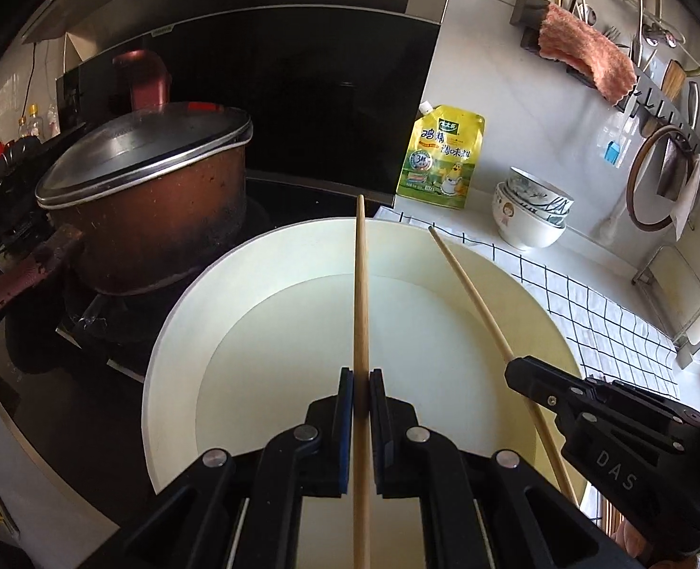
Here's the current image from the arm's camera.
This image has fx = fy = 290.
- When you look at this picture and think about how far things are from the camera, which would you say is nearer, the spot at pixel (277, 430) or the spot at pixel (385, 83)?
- The spot at pixel (277, 430) is closer to the camera.
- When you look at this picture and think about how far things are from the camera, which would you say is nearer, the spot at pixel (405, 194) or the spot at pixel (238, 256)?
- The spot at pixel (238, 256) is closer to the camera.
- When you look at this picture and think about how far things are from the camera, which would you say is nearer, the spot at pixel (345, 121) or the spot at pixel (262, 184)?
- The spot at pixel (345, 121) is closer to the camera.
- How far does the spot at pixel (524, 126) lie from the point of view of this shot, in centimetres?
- Estimated at 38 cm.
